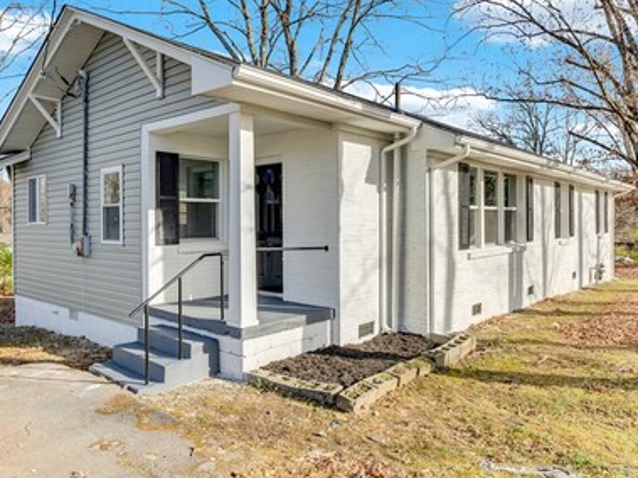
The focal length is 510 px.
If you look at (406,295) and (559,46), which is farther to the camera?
(559,46)

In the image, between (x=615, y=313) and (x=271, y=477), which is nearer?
(x=271, y=477)

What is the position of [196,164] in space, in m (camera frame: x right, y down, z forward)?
(-1.87, -1.15, 7.62)

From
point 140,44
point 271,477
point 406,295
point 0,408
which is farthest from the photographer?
point 406,295

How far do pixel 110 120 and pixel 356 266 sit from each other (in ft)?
14.2

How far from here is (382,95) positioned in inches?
728

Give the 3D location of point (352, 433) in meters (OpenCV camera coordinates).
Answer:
(0.29, 1.71, 4.61)

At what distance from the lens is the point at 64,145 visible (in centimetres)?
866

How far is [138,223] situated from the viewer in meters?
7.05

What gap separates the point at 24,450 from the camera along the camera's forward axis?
438 cm

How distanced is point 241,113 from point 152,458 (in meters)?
3.57

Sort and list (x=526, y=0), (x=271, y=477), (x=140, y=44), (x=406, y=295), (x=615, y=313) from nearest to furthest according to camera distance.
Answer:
(x=271, y=477), (x=140, y=44), (x=406, y=295), (x=615, y=313), (x=526, y=0)

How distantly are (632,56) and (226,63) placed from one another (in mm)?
18207

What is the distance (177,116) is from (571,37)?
16.3 meters

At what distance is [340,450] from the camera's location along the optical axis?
14.1 feet

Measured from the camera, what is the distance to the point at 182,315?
21.3ft

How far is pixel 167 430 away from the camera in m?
4.73

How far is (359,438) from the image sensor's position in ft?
14.8

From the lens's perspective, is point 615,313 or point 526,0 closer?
point 615,313

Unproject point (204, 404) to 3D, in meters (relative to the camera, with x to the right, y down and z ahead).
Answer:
(-1.18, 1.70, 5.30)

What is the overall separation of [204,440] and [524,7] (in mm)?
16763

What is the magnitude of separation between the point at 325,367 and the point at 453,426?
5.70 feet

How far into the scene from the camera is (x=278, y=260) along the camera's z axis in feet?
27.6
